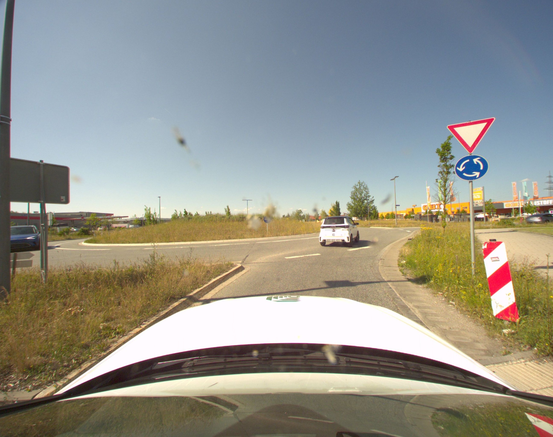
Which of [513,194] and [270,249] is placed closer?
[270,249]

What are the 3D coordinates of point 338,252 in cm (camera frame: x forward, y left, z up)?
(823, -230, -139)

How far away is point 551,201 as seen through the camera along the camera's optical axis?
7842 centimetres

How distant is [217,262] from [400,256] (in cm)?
604

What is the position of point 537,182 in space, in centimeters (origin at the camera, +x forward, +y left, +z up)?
(5047, -6267, 826)

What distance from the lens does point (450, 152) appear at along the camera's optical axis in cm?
489

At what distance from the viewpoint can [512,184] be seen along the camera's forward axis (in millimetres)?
50546

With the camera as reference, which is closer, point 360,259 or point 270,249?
point 360,259

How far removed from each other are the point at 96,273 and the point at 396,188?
1287 inches

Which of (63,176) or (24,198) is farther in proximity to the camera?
(63,176)

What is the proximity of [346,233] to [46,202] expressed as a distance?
9534 millimetres

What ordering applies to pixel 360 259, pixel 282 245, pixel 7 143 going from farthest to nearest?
pixel 282 245
pixel 360 259
pixel 7 143

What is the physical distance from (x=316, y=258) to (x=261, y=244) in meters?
4.85

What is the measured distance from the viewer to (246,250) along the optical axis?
952cm

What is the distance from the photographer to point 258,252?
28.9 ft

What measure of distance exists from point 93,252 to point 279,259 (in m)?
10.5

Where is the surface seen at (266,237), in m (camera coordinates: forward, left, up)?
(14.27, 0.97, -1.38)

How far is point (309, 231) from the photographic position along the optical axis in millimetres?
17049

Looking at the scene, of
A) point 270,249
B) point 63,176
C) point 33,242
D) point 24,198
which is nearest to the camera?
point 24,198

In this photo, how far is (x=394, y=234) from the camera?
1555 centimetres

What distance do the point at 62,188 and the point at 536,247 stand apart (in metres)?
15.0

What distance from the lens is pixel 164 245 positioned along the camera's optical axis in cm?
1268

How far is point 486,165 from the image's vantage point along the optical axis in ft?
15.5
